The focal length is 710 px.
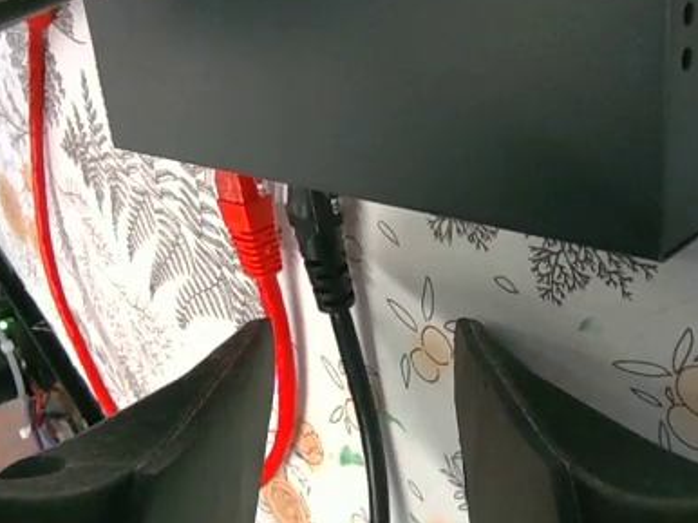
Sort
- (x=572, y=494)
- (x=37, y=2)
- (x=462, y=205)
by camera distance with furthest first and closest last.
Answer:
(x=37, y=2), (x=462, y=205), (x=572, y=494)

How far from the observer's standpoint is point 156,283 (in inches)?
10.81

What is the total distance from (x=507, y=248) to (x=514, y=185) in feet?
0.128

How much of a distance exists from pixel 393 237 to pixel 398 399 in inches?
1.73

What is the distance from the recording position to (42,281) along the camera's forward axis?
0.401 m

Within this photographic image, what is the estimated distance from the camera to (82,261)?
33.4 cm

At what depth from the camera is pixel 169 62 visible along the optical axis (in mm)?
161

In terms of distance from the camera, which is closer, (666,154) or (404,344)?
(666,154)

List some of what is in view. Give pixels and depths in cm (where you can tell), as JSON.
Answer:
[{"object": "red plug", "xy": [246, 214], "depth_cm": 18.0}, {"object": "black cable", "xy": [373, 507]}, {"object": "red cable", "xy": [286, 395]}, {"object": "black plug", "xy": [317, 236], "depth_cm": 16.0}]

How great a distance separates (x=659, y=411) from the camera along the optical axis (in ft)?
0.398

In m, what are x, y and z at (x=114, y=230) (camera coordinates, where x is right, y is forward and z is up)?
(-0.095, 0.291, 0.013)

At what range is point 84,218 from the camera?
1.026ft

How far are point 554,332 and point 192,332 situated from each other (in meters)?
0.162

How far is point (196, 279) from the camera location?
0.246 meters

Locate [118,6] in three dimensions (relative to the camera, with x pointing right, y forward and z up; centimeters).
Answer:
(-5.6, 17.1, 6.2)

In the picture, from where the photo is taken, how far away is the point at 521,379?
0.106 meters

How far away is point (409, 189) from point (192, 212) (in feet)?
0.432

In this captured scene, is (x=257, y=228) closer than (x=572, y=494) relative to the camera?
No
